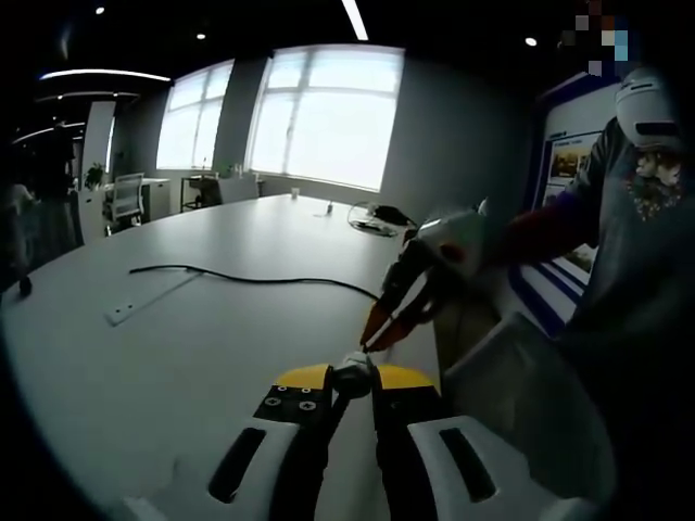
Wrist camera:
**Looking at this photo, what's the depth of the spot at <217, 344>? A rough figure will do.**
About 31 cm.

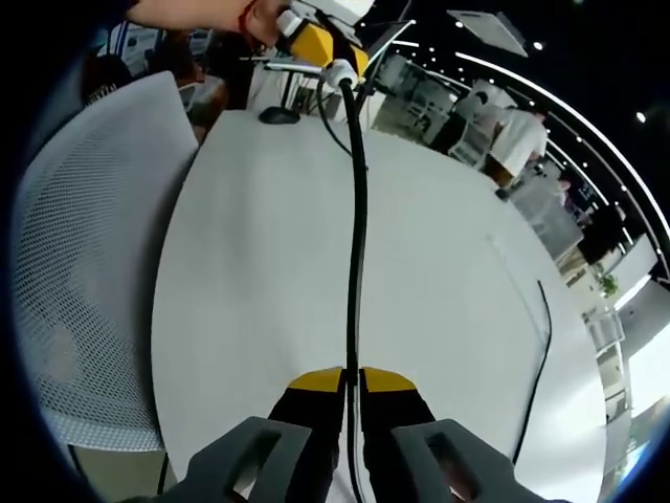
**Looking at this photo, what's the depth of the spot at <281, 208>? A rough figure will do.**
About 26 cm.

